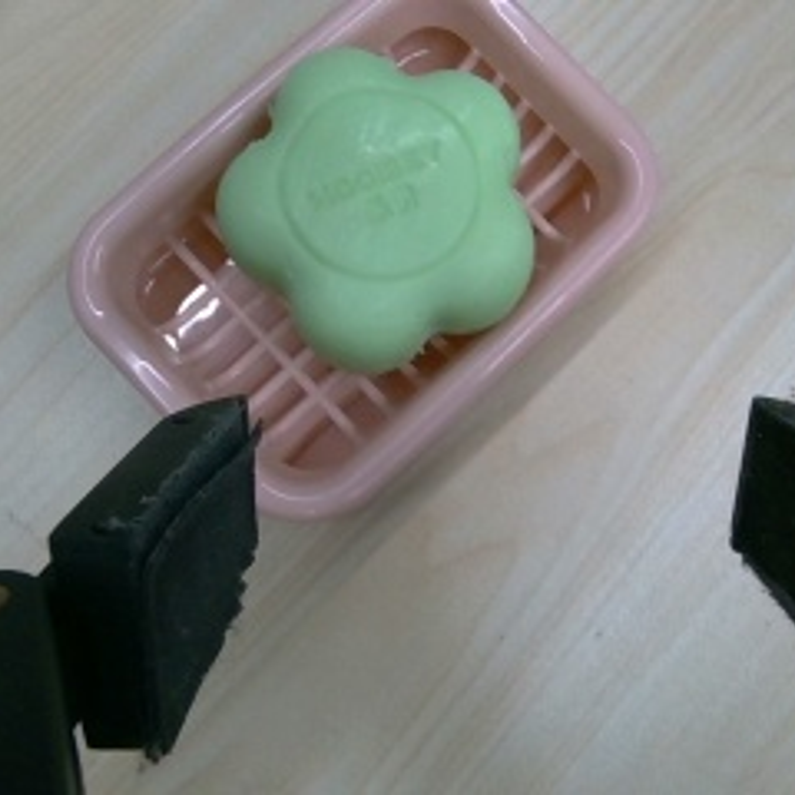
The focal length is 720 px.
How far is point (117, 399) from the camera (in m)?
0.182
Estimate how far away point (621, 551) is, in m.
0.187
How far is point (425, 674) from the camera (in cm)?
18.1
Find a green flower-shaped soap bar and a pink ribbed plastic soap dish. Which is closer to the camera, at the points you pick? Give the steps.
Green flower-shaped soap bar: pixel (372, 216), depth ~ 13.6 cm
Pink ribbed plastic soap dish: pixel (187, 322), depth ~ 16.7 cm
Compare the depths: 13.6 < 16.7
Closer to the camera: green flower-shaped soap bar
